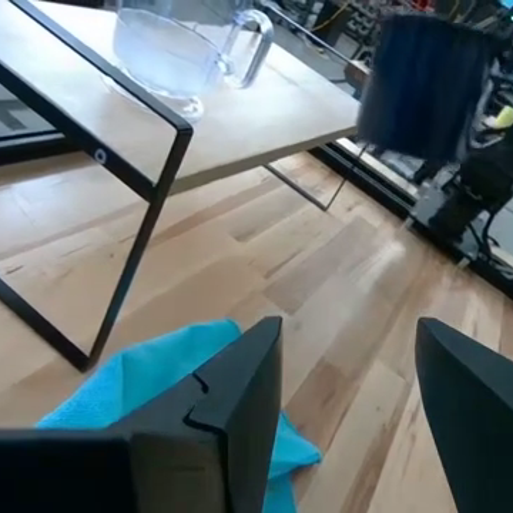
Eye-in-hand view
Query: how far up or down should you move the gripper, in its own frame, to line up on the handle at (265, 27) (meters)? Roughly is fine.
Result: 0.09 meters up
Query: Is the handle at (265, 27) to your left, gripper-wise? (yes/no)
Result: yes
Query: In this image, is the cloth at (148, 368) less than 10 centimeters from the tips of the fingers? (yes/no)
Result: no
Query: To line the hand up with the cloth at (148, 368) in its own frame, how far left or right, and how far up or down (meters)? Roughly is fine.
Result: 0.12 meters left; 0.11 meters down
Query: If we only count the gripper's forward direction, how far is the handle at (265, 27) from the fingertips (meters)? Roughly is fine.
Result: 0.20 meters
